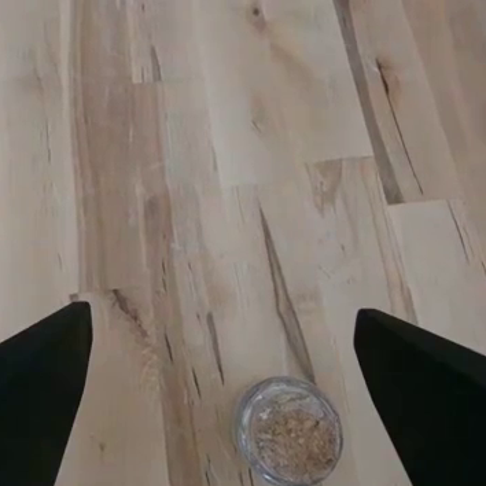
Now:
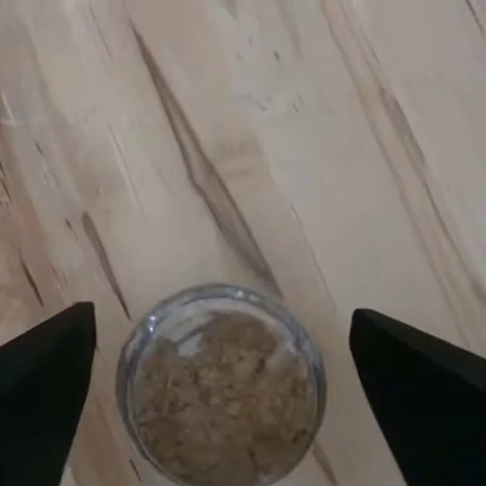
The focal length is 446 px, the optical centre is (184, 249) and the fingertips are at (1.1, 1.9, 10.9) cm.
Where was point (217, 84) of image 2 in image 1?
[304, 255]
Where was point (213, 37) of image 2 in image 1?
[307, 226]
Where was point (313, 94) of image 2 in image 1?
[360, 276]
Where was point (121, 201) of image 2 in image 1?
[233, 311]
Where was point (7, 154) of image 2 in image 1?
[169, 264]
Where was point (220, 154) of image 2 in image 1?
[297, 297]
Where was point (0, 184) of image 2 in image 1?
[162, 281]
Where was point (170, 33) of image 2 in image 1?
[282, 217]
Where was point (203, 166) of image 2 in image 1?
[286, 303]
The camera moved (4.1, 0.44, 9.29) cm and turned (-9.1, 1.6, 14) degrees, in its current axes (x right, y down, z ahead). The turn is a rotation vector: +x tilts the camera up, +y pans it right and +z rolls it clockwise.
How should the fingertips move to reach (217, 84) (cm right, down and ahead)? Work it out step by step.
In image 1: (304, 255)
Lens distortion: small
Corrected for the turn = (304, 255) rotated by (9.1, -1.6, -14) degrees = (282, 156)
Parallax in y = 156 − 84 = 72 px
Pixels from centre = 156 − 249 = -93 px
Depth = (focal length × move down − pixels from centre × move ahead) / parallax = (446 × 0.44 − (-93) × 9.29) / 72 = (196.24 − (-863.97)) / 72 = 1060.21 / 72 = 14.7 cm
Right of the camera = (x − centre x) × depth / focal length = (217 − 184) × 14.7 / 446 = 1.1 cm
Down from the camera = (y − centre y) × depth / focal length = (84 − 249) × 14.7 / 446 = -5.4 cm
From the fingertips = (right, down, depth) − fingertips = (1.1, -5.4, 14.7) − (1.1, 1.9, 10.9) = (0.0, -7.3, 3.8) cm
Would the fingertips close on that exact spot? no
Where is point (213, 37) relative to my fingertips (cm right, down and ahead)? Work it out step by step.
In image 1: (307, 226)
Lens distortion: small
Corrected for the turn = (307, 226) rotated by (9.1, -1.6, -14) degrees = (279, 126)
Parallax in y = 126 − 37 = 89 px
Pixels from centre = 126 − 249 = -123 px
Depth = (focal length × move down − pixels from centre × move ahead) / parallax = (446 × 0.44 − (-123) × 9.29) / 89 = (196.24 − (-1142.67)) / 89 = 1338.91 / 89 = 15.0 cm
Right of the camera = (x − centre x) × depth / focal length = (213 − 184) × 15.0 / 446 = 1.0 cm
Down from the camera = (y − centre y) × depth / focal length = (37 − 249) × 15.0 / 446 = -7.1 cm
From the fingertips = (right, down, depth) − fingertips = (1.0, -7.1, 15.0) − (1.1, 1.9, 10.9) = (-0.1, -9.0, 4.1) cm
Would the fingertips close on that exact spot? no
